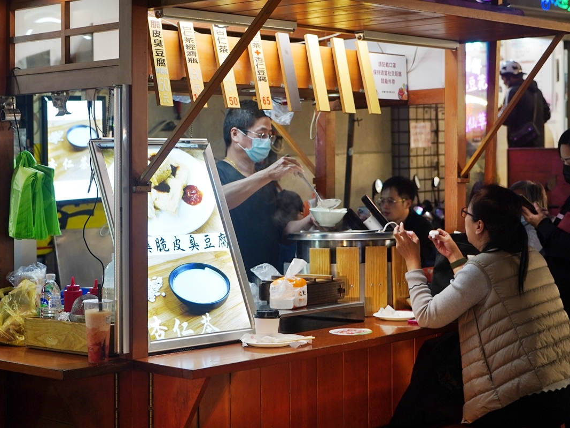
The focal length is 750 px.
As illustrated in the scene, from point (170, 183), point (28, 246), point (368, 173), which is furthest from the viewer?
point (368, 173)

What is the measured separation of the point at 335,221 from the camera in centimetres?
438

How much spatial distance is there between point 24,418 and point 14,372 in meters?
0.22

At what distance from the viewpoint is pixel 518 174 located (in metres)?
7.40

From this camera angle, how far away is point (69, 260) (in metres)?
6.60

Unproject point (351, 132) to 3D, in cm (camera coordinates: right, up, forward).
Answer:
(77, 94, 858)

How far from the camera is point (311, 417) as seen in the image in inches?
138

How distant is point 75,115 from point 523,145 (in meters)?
5.02

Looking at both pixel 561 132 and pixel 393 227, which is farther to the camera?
pixel 561 132

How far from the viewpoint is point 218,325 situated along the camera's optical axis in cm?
335

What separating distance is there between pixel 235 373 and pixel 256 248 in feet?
5.62

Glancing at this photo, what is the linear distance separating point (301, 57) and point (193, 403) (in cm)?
236

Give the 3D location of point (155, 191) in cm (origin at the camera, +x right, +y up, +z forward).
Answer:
(-61, 11, 350)

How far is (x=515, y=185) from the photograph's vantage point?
5.93 metres

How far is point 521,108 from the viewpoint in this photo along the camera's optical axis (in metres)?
8.63

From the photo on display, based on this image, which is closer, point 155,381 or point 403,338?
point 155,381

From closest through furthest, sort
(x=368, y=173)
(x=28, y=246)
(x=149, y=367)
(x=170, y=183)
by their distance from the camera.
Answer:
(x=149, y=367), (x=170, y=183), (x=28, y=246), (x=368, y=173)

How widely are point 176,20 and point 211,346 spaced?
1.70 meters

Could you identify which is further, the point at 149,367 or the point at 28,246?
the point at 28,246

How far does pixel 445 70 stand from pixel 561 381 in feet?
7.43

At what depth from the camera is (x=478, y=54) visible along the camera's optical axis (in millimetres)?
8285

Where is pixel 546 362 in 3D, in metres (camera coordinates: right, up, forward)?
(1.18, -0.67, 3.37)

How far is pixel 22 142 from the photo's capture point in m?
6.06
